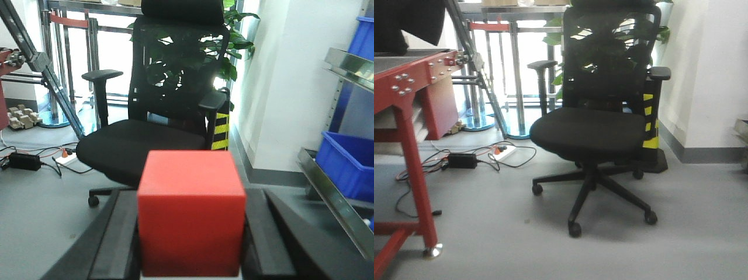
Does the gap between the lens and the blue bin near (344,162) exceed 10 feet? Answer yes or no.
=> no
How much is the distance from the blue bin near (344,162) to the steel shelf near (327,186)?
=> I get 0.5 feet.
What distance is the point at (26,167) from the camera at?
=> About 6.0 feet.
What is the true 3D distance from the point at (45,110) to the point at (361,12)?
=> Somewhere around 8.2 feet.
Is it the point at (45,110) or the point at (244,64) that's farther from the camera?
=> Farther: the point at (45,110)
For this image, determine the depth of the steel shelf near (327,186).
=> It's about 4.4 feet away.
